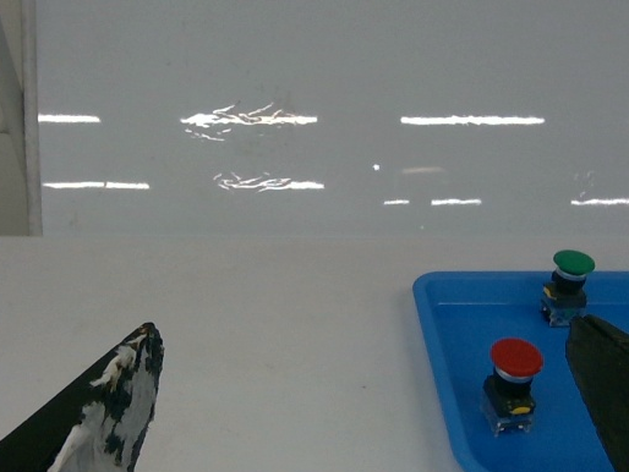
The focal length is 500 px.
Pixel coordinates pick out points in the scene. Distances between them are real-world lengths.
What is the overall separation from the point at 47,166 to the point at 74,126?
0.234 feet

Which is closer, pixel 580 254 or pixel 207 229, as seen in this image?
pixel 580 254

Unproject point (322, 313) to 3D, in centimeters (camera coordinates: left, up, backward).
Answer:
(-0.9, -8.5, -54.2)

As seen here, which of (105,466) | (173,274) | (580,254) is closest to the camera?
(105,466)

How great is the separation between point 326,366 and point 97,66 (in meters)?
0.520

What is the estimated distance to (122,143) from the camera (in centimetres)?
70.0

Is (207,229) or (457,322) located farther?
(207,229)

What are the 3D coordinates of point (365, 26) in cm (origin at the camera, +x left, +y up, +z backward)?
(-6.9, 28.5, -66.0)

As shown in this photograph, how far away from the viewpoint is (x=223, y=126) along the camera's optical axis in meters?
0.692

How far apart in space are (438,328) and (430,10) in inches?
16.82

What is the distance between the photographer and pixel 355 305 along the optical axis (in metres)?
0.553

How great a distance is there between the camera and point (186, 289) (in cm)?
59.2

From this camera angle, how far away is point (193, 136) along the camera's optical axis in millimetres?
696

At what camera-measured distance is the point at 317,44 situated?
2.190 ft

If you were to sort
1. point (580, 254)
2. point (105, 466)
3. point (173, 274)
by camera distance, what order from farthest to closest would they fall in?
point (173, 274)
point (580, 254)
point (105, 466)

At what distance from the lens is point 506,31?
2.144 feet

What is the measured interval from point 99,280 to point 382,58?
18.45 inches

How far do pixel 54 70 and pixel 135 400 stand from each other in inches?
28.73

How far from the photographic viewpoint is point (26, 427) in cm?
7.3

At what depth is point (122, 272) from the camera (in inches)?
24.70

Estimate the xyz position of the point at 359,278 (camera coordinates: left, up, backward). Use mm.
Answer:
(-55, -52, -601)

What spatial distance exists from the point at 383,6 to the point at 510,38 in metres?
0.178
